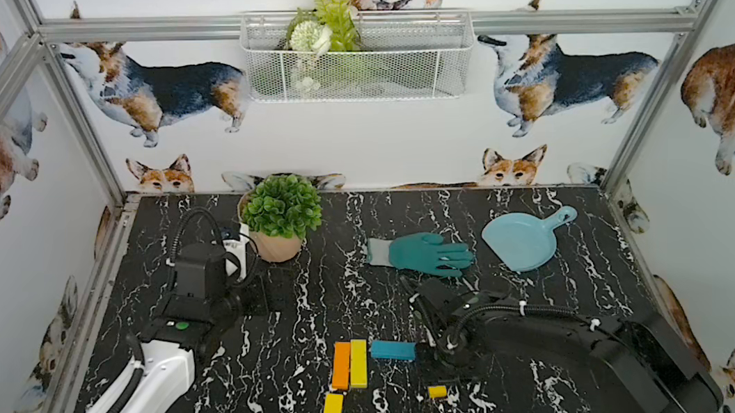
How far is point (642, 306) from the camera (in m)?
1.036
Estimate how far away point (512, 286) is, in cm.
107.0
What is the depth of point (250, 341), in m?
0.990
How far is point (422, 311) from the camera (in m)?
0.772
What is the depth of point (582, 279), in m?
1.080
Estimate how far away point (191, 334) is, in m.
0.616
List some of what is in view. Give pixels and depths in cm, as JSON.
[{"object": "cyan long block", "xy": [379, 350], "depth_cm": 97.4}, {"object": "orange long block", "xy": [341, 354], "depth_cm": 96.0}, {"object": "small yellow block", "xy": [333, 405], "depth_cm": 90.0}, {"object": "green potted plant", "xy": [278, 218], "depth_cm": 97.2}, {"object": "teal rubber glove", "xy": [433, 254], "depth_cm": 110.2}]
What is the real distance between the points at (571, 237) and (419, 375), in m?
0.542
